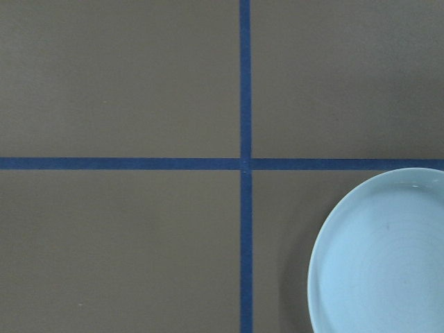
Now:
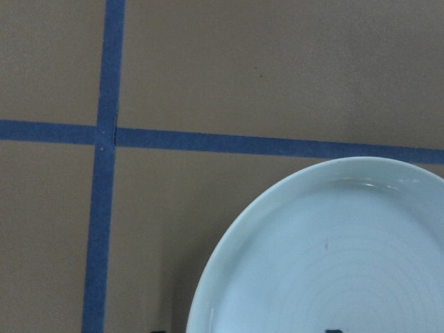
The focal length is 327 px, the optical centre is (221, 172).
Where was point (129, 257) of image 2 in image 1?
[265, 236]
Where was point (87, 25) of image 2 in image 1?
[229, 97]
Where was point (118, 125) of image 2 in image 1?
[253, 157]
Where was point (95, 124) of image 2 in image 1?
[239, 157]
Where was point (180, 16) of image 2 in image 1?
[283, 86]
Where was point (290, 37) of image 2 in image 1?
[354, 92]
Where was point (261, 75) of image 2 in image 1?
[337, 119]
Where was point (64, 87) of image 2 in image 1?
[220, 136]
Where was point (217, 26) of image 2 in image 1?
[307, 90]
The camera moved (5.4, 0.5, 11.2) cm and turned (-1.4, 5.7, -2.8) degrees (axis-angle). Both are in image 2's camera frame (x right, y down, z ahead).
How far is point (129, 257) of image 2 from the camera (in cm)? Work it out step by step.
Match in image 1: (265, 236)
Lens distortion: small
With the camera's turn undone = (265, 236) rotated by (1.4, -5.7, 2.8) degrees = (229, 229)
Shift in x = 229 - 129 = 100 px
Pixels from centre = 229 - 221 = 8 px
Depth = (focal length * move right - pixels from centre * move ahead) / shift = (327 * 5.4 - 8 * 11.2) / 100 = (1765.8 - 89.6) / 100 = 1676.2 / 100 = 16.8 cm
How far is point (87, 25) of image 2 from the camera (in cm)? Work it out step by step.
Match in image 1: (229, 97)
Lens distortion: small
With the camera's turn undone = (229, 97) rotated by (1.4, -5.7, 2.8) degrees = (200, 88)
Shift in x = 200 - 87 = 113 px
Pixels from centre = 200 - 221 = -21 px
Depth = (focal length * move right - pixels from centre * move ahead) / shift = (327 * 5.4 - (-21) * 11.2) / 113 = (1765.8 - (-235.2)) / 113 = 2001 / 113 = 17.7 cm
